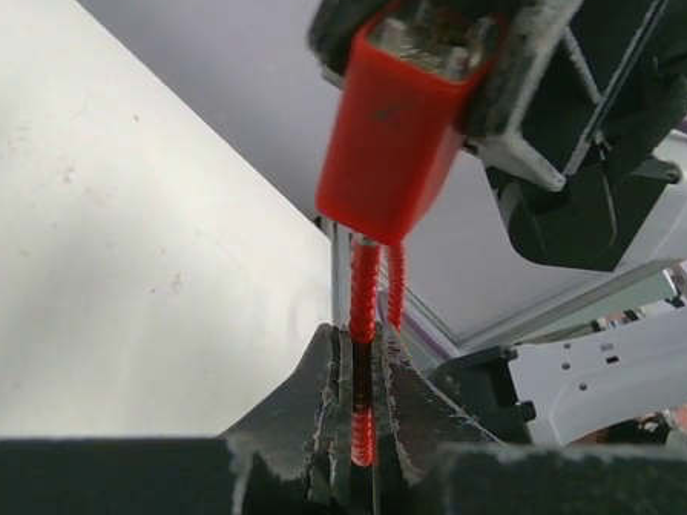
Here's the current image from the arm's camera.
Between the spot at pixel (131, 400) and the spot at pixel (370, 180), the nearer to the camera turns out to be the spot at pixel (370, 180).
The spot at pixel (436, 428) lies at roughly 81 mm from the camera.
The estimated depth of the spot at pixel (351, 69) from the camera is 85 mm.
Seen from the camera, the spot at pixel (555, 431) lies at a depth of 386 mm.
